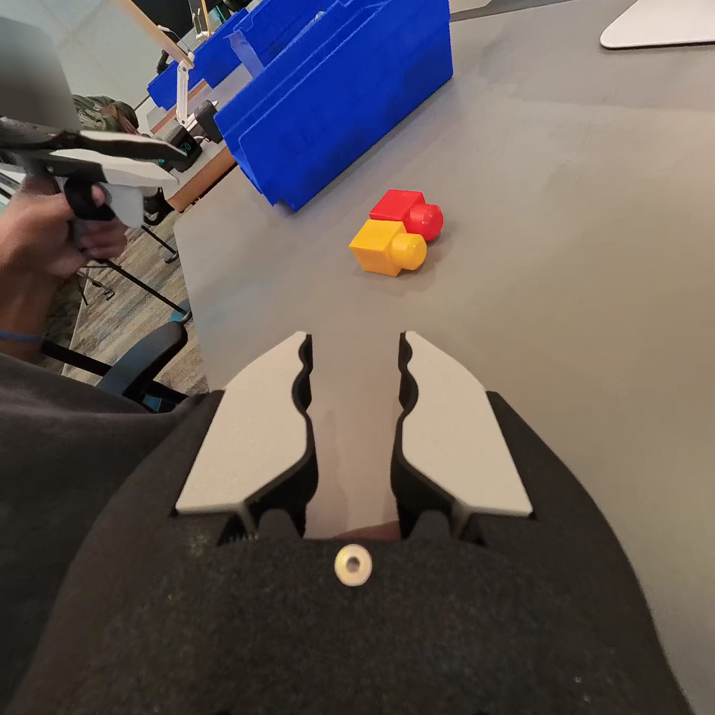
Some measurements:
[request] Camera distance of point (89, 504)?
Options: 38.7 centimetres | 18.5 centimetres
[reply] 18.5 centimetres
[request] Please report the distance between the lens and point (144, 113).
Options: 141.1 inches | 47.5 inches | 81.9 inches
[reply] 141.1 inches
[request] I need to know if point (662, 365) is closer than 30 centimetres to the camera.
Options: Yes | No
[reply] Yes
